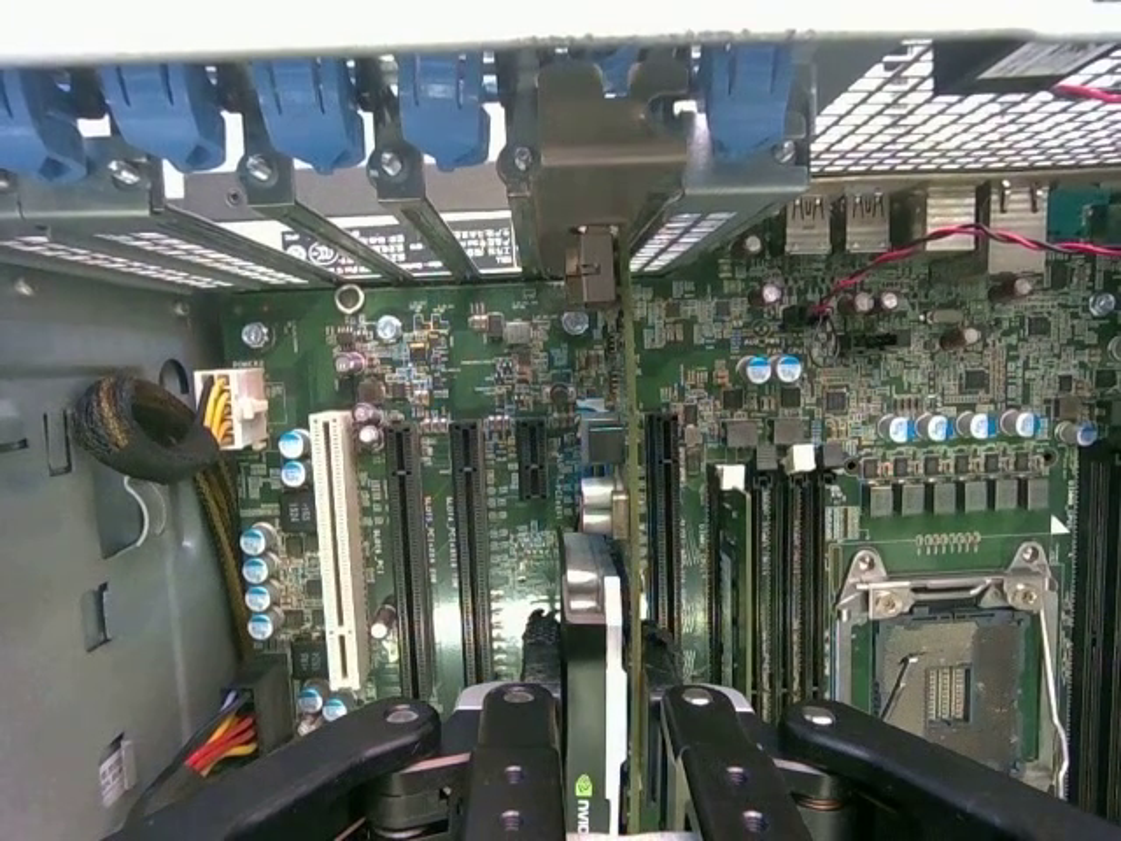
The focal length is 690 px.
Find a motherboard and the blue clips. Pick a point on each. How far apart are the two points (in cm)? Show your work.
Motherboard: at (841, 403), depth ≈ 22.1 cm
Blue clips: at (300, 106), depth ≈ 9.2 cm
Difference across the image ≈ 13.1 cm
Depth difference = 22.1 − 9.2 = 12.9 cm
Straight-line distance = √(difference across the image² + depth difference²) = √(13.1² + 12.9²) = 18.4 cm
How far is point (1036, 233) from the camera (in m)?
0.190
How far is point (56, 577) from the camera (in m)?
0.150
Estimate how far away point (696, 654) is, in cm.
22.6
